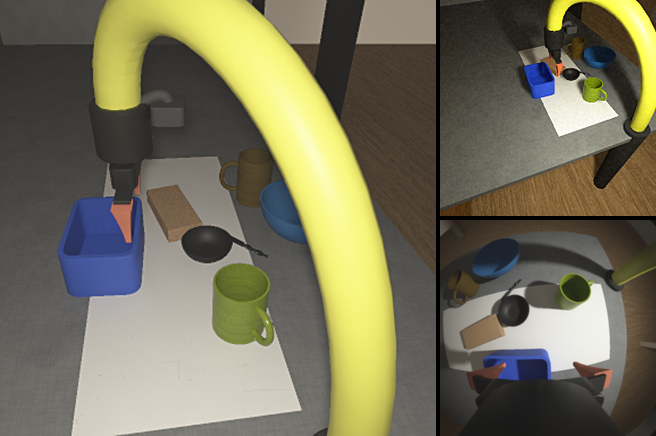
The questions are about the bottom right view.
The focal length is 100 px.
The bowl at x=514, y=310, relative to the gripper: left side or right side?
Left, that's it.
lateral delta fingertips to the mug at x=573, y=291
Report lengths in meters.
Should be 0.103 m to the right.
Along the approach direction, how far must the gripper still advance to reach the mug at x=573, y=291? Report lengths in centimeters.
Close to 12.7 cm.
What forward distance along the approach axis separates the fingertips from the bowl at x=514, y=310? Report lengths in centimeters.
13.2 cm more.
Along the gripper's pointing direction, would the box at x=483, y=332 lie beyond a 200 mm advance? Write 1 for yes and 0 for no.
0
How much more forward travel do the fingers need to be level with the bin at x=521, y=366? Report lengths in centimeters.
Estimated 13.0 cm.
